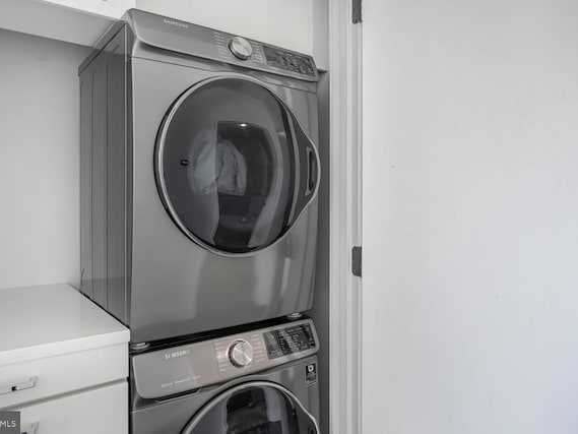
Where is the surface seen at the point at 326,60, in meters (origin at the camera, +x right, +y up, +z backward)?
(0.15, 0.65, -1.64)

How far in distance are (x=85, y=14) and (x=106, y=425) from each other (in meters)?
1.14

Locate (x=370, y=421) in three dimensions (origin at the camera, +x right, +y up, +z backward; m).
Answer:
(0.30, -0.75, -1.46)

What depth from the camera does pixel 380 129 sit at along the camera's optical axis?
4.68ft

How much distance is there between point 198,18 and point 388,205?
98 centimetres

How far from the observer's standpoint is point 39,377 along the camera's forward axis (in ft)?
2.98

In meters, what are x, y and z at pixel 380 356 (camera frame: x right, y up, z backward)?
(0.33, -0.50, -1.44)

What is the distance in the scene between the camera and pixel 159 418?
107 cm

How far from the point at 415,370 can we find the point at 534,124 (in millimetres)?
839

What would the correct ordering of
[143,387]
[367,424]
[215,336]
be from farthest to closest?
[367,424] → [215,336] → [143,387]

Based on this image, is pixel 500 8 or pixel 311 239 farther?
pixel 311 239

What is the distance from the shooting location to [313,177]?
141cm

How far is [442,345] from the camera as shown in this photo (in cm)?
125

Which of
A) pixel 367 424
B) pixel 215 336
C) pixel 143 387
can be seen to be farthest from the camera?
pixel 367 424

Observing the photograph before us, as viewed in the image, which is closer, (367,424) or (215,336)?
(215,336)

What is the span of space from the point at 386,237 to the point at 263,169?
19.9 inches

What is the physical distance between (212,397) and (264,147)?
79 centimetres

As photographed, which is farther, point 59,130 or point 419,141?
point 59,130

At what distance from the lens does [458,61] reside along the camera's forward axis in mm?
1194

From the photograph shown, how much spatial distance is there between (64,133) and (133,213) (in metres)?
0.77

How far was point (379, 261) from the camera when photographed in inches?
56.9

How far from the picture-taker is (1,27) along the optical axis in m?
1.29

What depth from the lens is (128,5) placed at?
1.16 meters
